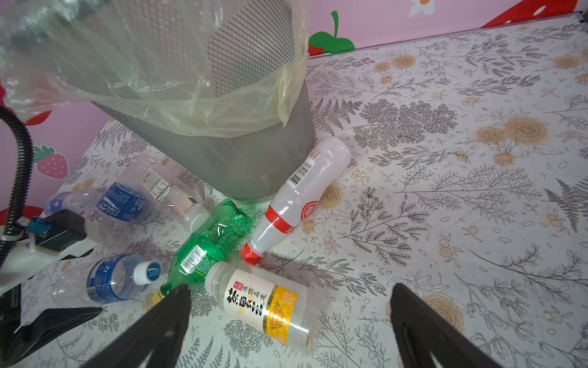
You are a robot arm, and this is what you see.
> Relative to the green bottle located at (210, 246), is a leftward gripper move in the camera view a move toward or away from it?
toward
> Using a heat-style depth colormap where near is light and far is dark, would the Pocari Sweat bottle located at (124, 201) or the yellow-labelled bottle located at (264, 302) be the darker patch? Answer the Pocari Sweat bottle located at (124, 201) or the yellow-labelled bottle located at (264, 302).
the Pocari Sweat bottle
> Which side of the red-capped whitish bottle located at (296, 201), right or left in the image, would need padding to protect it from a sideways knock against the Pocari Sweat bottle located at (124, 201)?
left
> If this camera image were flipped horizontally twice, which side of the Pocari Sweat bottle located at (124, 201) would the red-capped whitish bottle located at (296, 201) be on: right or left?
right
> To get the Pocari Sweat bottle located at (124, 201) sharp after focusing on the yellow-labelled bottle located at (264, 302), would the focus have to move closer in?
no
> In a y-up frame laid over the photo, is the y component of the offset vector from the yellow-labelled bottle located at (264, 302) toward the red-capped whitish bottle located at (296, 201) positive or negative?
positive
